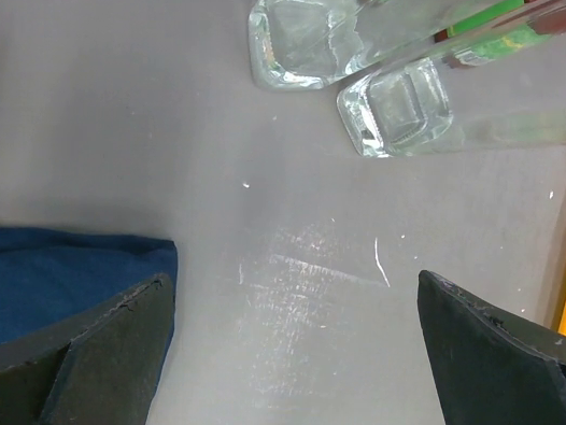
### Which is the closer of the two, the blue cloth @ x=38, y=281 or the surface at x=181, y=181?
The blue cloth @ x=38, y=281

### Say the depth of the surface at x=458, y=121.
Approx. 21.8 centimeters

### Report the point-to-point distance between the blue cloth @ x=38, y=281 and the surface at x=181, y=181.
Approx. 9.9 centimeters

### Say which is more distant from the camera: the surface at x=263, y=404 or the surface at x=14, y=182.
The surface at x=263, y=404

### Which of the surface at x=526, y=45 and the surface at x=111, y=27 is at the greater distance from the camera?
The surface at x=111, y=27

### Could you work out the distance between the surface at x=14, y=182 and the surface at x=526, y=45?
Approx. 26.7 centimeters

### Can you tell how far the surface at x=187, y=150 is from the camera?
Approx. 27.2 centimeters

